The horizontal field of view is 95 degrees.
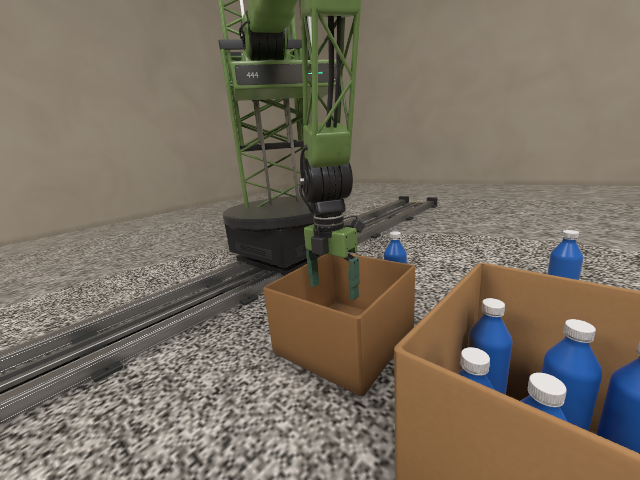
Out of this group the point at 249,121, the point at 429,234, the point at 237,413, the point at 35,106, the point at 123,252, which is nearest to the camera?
the point at 237,413

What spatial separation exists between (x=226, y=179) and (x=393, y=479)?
3.30 m

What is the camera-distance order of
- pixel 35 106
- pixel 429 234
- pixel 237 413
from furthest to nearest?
pixel 35 106 → pixel 429 234 → pixel 237 413

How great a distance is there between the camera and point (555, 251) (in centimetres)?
71.2

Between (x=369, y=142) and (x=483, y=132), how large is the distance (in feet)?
4.25

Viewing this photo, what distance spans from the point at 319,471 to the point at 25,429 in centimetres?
58.5

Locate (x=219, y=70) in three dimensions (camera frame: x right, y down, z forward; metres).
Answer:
(-1.062, -1.792, 3.101)

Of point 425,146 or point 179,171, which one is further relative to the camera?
point 425,146

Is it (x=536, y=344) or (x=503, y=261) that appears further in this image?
(x=503, y=261)

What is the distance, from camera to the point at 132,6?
8.096 feet

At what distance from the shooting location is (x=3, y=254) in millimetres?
1865

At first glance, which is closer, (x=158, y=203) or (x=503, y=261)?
(x=503, y=261)

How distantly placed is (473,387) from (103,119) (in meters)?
3.11

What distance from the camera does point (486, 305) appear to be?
441mm

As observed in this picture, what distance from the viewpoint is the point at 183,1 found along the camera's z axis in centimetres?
275.3

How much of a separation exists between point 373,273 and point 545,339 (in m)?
0.40

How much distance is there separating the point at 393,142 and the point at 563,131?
1.58 meters

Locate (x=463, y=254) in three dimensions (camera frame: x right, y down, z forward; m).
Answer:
(0.608, 0.061, 1.243)

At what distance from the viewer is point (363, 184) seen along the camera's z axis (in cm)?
375.8

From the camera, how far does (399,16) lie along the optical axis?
10.093 feet

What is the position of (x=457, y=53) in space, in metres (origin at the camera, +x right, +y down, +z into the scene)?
(1.326, -1.799, 2.829)

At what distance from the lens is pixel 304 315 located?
611mm

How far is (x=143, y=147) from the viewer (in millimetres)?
2670
